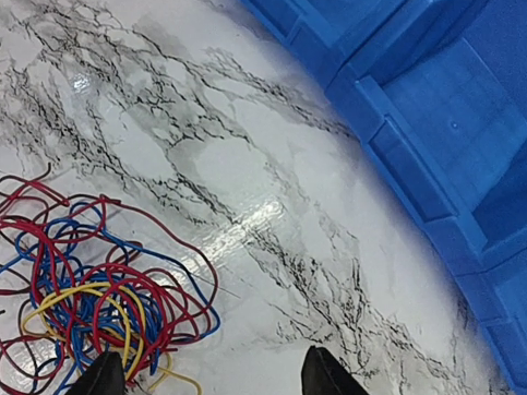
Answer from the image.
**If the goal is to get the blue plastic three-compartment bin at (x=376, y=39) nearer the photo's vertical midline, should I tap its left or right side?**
right

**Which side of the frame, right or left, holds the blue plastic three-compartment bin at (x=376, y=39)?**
right

